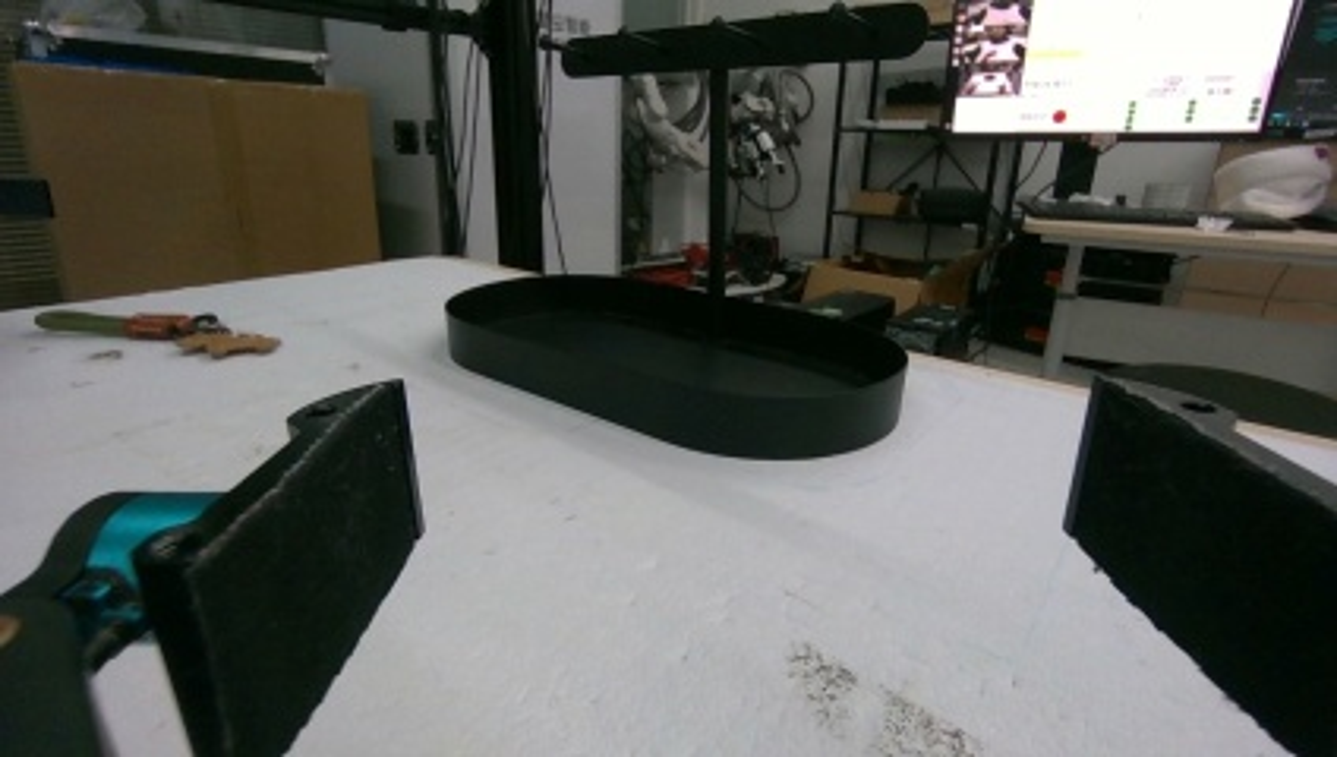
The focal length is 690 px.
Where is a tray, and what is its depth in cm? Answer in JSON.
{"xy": [717, 395], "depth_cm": 29.4}
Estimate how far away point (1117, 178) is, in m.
2.548
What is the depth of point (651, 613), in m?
0.201
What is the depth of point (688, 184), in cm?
336.5
